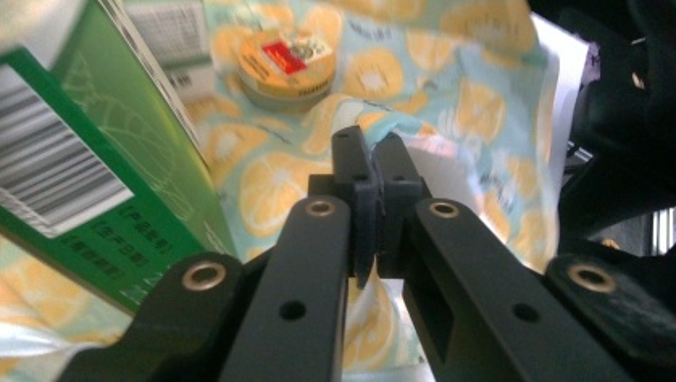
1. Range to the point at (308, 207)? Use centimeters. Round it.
Approximately 8 centimeters
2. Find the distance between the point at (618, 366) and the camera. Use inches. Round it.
Approximately 2 inches
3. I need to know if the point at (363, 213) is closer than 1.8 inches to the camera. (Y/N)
N
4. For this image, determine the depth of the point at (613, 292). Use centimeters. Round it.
Approximately 6 centimeters
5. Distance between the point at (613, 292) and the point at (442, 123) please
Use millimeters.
Approximately 236 millimeters
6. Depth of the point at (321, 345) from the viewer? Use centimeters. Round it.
Approximately 5 centimeters
